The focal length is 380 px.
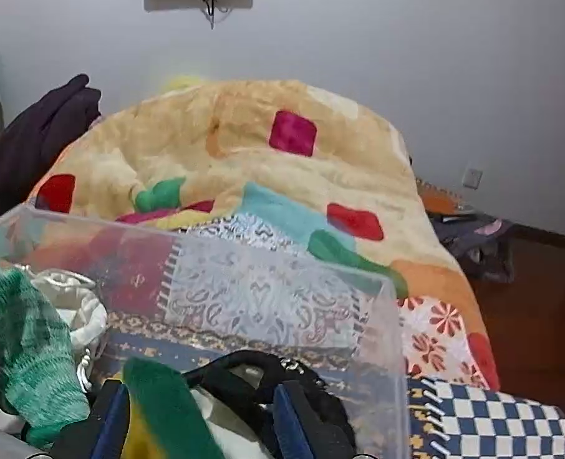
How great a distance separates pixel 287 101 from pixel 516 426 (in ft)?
2.206

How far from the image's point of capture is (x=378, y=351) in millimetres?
185

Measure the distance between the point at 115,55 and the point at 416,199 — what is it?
1300 millimetres

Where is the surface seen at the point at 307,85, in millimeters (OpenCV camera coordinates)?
(64, -310, 796)

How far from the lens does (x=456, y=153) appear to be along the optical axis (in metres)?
1.606

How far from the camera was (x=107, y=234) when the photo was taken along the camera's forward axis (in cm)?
23.2

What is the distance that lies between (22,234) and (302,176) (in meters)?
0.466

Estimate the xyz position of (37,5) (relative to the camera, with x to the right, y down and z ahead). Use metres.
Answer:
(-0.944, -1.028, 1.204)

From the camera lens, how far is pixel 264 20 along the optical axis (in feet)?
4.402

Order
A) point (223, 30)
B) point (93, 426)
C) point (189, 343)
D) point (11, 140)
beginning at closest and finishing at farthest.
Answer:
point (93, 426)
point (189, 343)
point (11, 140)
point (223, 30)

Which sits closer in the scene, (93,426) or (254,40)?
(93,426)

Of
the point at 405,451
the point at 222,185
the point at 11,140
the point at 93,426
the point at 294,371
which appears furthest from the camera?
the point at 11,140

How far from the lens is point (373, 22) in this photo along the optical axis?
1.337m

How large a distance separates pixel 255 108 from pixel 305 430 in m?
0.695

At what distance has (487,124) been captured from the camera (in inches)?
59.97

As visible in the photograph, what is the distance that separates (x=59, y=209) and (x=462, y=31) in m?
1.586

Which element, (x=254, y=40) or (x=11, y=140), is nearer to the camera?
(x=11, y=140)

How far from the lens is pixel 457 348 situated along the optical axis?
362 millimetres

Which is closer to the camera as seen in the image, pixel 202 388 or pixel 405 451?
pixel 405 451

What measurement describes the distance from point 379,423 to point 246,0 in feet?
4.942

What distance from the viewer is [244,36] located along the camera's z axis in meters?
1.370

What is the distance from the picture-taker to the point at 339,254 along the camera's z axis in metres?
0.442

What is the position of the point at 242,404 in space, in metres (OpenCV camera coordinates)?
(-0.015, 0.073, 0.151)
